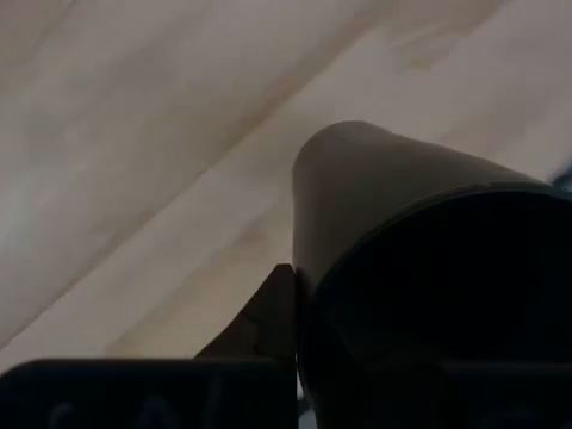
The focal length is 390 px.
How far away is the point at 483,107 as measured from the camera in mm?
301

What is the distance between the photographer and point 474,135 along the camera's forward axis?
0.306 metres

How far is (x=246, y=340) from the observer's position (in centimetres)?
6.4

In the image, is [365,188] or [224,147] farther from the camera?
[224,147]

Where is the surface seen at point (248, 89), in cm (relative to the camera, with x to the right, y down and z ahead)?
(-2.3, -7.4, 22.8)

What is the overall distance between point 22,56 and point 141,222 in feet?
0.345

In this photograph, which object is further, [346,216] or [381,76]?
[381,76]

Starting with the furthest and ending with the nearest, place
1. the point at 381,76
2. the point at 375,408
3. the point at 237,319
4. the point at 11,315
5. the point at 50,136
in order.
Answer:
the point at 381,76 > the point at 11,315 > the point at 50,136 > the point at 237,319 > the point at 375,408

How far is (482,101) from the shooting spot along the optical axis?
0.299 metres

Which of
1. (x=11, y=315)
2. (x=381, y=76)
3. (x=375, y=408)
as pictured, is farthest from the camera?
(x=381, y=76)

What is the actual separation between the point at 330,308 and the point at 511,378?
4.4 cm

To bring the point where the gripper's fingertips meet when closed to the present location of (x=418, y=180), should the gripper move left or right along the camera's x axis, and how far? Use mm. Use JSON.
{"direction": "right", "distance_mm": 27}

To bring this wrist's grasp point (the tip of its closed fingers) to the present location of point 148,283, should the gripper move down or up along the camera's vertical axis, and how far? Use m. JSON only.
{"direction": "down", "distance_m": 0.025}

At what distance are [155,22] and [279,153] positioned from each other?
0.103 m

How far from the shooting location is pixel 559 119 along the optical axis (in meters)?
0.336

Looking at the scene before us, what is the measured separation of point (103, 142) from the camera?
0.209 metres

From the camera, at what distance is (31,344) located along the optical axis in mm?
230

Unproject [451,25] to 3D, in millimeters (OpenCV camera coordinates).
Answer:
(111, -128, 268)

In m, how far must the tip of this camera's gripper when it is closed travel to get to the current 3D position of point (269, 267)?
0.170

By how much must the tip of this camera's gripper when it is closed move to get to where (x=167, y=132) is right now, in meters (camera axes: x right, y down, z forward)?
(-0.072, -0.067, 0.110)

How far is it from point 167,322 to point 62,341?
0.067 m

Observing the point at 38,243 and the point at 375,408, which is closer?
the point at 375,408

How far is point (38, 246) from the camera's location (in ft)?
0.695

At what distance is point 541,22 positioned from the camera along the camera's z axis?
0.296m

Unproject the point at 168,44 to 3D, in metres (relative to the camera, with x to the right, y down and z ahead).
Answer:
(-0.064, -0.092, 0.205)

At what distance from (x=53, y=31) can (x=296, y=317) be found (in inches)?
7.62

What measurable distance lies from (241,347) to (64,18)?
0.651 ft
